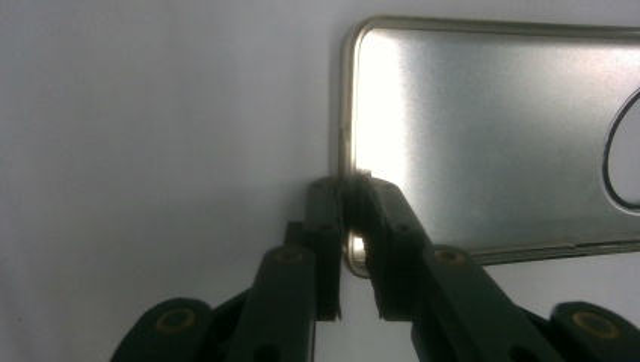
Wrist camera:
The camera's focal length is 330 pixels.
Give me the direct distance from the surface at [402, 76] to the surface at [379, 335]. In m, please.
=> 0.097 metres
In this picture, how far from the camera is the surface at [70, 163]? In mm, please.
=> 92 millimetres
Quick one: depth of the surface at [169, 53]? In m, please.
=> 0.090 metres
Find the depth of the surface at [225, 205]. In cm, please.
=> 10.5 centimetres
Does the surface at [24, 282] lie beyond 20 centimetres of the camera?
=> No
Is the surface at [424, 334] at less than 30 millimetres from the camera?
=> No
